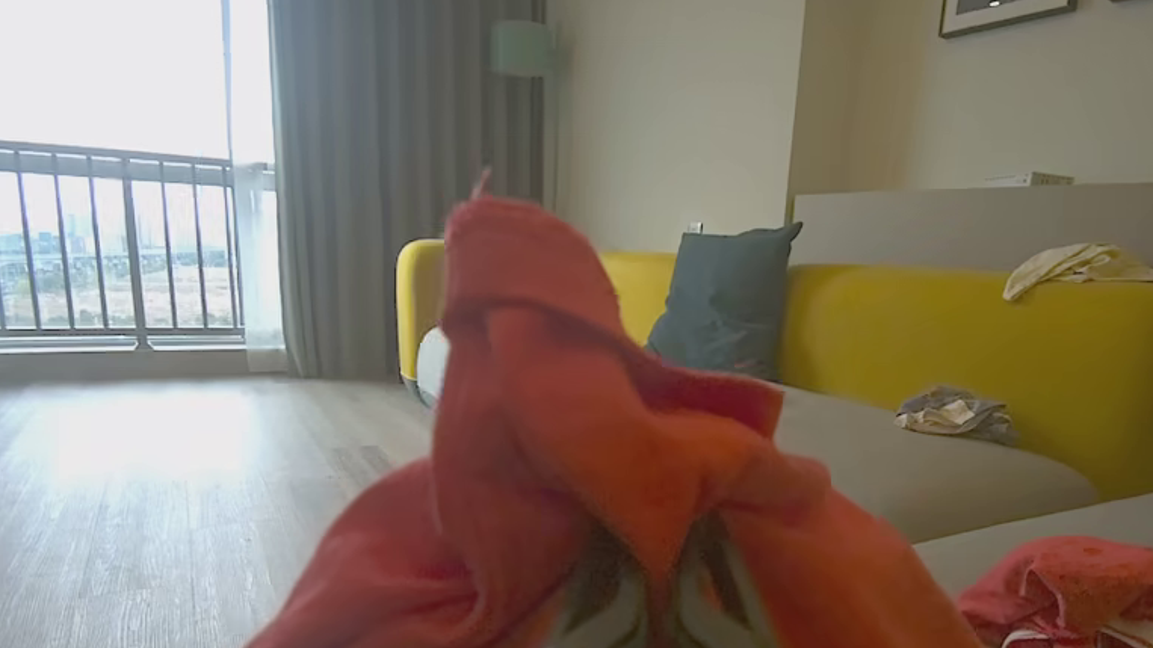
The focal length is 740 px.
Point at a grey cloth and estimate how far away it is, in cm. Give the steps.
Position in the image: (401, 114)
Opposite edges: (278, 142), (541, 142)
Size in pixels = 541 - 278 = 263 px
Physical size: about 120.4 cm
Depth = focal length * physical size / size in pixels = 740 * 120.4 / 263 = 338.8 cm
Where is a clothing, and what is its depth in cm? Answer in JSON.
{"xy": [1079, 260], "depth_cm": 142.3}
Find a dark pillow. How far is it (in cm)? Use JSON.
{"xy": [717, 333], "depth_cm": 193.1}
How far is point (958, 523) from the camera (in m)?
1.044
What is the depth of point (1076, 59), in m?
1.880
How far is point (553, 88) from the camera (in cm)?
372.1
